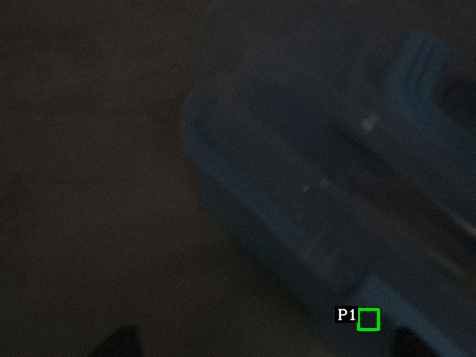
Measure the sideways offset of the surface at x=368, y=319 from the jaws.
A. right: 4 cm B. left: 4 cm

A. right: 4 cm

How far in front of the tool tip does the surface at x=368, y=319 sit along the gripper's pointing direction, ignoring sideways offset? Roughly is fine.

1 cm

